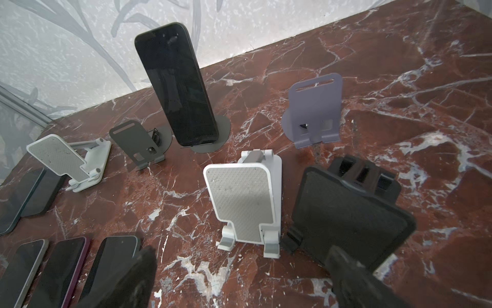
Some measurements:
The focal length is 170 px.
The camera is 8.7 inches above the work surface.
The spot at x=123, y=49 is 3.5 inches above the work surface.
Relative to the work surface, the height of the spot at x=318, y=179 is 3.6 inches.
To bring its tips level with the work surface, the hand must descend 4.7 inches.
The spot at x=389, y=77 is 0.0 inches above the work surface.
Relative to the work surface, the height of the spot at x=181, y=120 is 2.8 inches.
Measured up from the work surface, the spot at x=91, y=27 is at 5.9 inches.
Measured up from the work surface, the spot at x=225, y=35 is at 1.4 inches.
